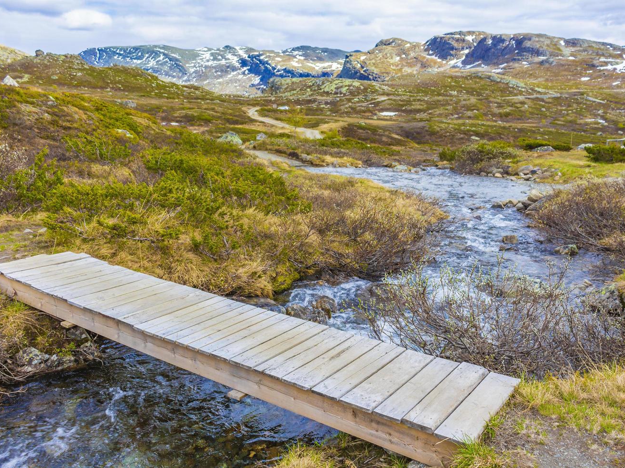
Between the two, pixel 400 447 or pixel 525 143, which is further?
pixel 525 143

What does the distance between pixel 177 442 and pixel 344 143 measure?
38.9m

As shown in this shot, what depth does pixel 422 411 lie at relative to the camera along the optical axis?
3497 millimetres

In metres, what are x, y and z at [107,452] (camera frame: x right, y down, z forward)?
(-2.15, 2.30, 4.51)

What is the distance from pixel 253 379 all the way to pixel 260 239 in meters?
5.83

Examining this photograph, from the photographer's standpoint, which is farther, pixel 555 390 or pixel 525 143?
pixel 525 143

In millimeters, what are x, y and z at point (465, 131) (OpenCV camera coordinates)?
(20451, -13795, 56207)

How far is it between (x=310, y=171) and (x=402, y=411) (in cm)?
2272

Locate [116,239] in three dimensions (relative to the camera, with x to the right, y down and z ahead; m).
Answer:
(-4.03, 0.11, 8.86)

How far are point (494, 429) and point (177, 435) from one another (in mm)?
3413

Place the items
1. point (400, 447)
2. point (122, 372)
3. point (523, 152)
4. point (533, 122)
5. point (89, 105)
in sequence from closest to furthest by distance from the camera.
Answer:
point (400, 447) → point (122, 372) → point (89, 105) → point (523, 152) → point (533, 122)

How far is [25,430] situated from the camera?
4791 millimetres

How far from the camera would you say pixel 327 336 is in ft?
16.4

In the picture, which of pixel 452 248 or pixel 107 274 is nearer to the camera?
pixel 107 274

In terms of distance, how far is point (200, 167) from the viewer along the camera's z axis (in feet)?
43.0

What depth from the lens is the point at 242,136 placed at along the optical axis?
41064 mm

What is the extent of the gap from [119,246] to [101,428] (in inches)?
182

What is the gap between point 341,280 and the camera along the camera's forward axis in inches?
379

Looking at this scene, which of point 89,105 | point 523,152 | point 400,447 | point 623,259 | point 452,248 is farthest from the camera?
point 523,152

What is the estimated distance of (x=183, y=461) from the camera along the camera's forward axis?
4438 millimetres

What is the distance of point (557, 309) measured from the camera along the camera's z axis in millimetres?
5727

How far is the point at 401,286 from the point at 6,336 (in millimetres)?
5578

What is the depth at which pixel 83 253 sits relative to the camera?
26.1ft
